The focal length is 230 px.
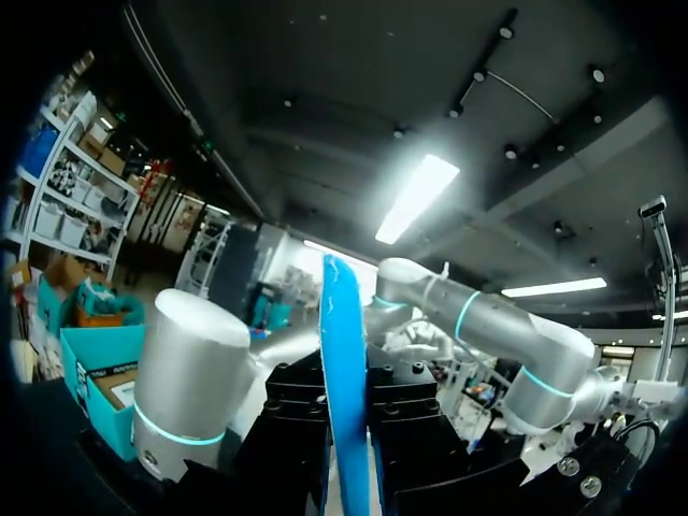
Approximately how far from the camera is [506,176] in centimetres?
173.7

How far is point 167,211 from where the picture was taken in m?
3.072

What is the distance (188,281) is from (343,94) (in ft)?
12.636

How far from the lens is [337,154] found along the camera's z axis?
2.461 meters

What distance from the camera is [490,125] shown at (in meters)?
1.350

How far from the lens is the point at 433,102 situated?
4.664 feet

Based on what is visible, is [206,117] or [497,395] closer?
[497,395]

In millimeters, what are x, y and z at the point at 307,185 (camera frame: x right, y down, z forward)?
(-666, -1228, 3325)

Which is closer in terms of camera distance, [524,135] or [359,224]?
[524,135]

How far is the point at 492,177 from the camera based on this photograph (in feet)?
6.065

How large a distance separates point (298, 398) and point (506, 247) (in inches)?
136.64

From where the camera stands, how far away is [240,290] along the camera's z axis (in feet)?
5.304

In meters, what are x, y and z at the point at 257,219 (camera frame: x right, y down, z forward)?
(-1.938, -0.934, 4.372)

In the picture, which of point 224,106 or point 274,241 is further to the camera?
point 274,241

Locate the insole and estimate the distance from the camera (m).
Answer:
[346, 376], 0.074 m

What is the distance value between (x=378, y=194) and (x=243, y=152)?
205.1 cm

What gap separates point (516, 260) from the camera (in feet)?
9.317

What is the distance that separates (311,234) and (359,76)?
3.098 metres
